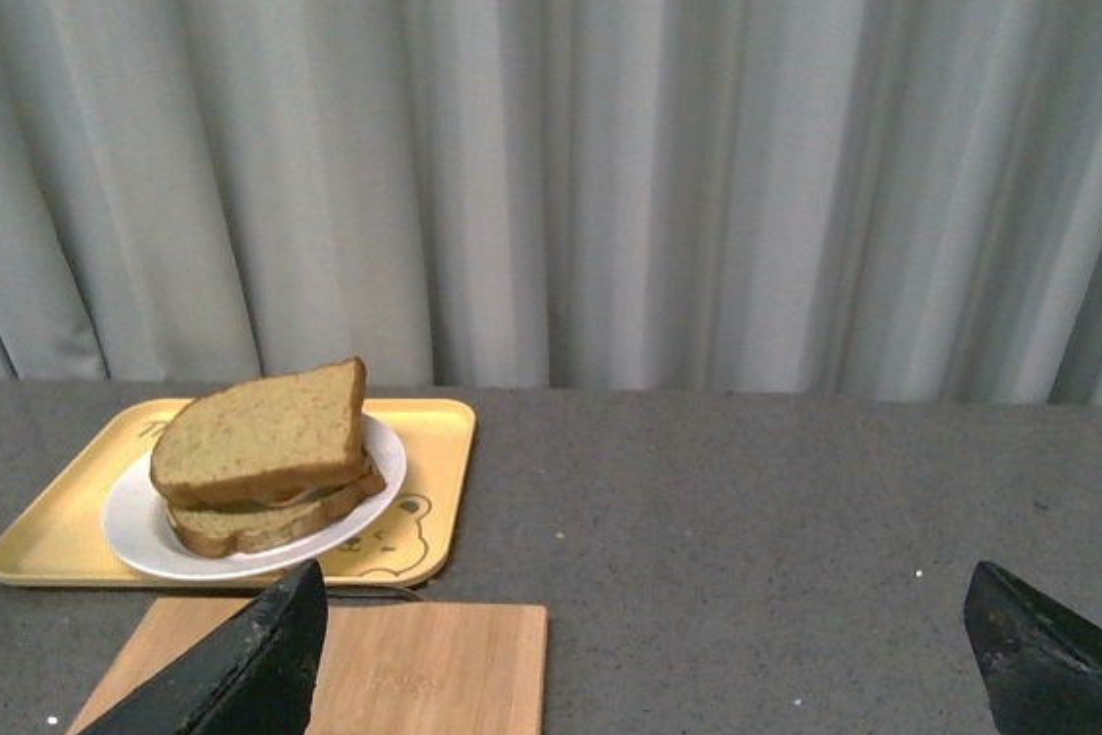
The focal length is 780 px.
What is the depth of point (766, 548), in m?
0.526
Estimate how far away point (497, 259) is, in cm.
67.1
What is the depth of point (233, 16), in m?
0.582
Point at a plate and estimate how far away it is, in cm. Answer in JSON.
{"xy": [141, 538], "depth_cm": 50.0}
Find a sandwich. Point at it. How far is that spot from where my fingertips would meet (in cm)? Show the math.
Where the fingertips would meet: pixel (626, 581), depth ≈ 10.0 cm
Sandwich: pixel (262, 464), depth ≈ 49.3 cm
Forward = object depth − fingertip depth = 49.3 − 10.0 = 39.3 cm
Right of the fingertips ≈ -20.0 cm
Down from the fingertips ≈ 1.4 cm
Total distance = √(forward² + right² + down²) = √(39.3² + (-20.0)² + 1.4²) = 44.1 cm
